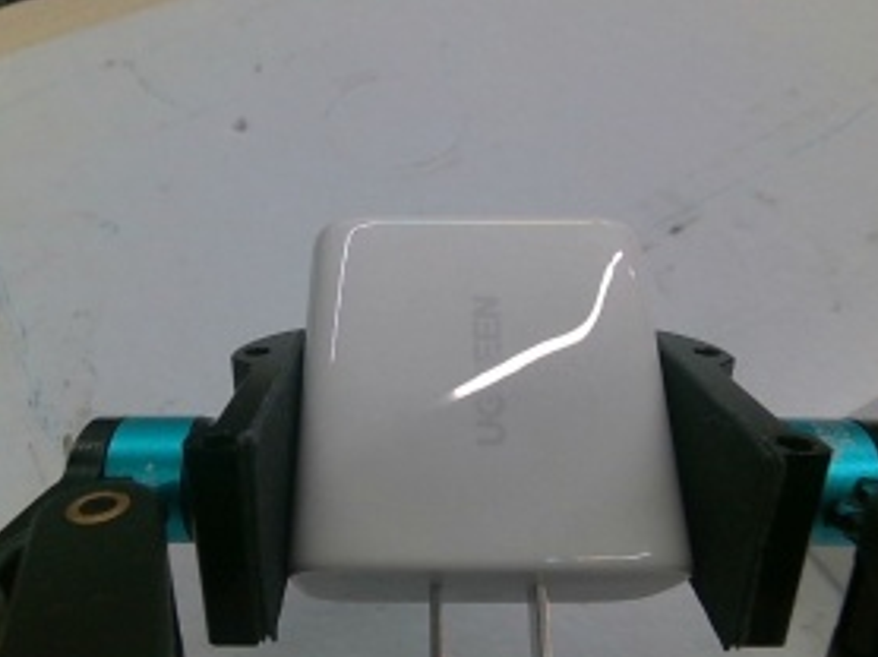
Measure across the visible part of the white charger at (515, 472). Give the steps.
True span ≈ 5.0 cm
Endpoints: (298, 472), (674, 472)
Span in pixels = 674 - 298 = 376 px
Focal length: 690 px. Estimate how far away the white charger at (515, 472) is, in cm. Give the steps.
Distance = focal length · true span / span in pixels = 690 · 5.0 / 376 = 9.2 cm
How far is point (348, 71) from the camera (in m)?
0.254
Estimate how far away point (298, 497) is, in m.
0.092
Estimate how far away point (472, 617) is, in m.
0.149
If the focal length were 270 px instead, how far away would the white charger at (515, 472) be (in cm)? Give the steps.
Distance = focal length · true span / span in pixels = 270 · 5.0 / 376 = 3.6 cm
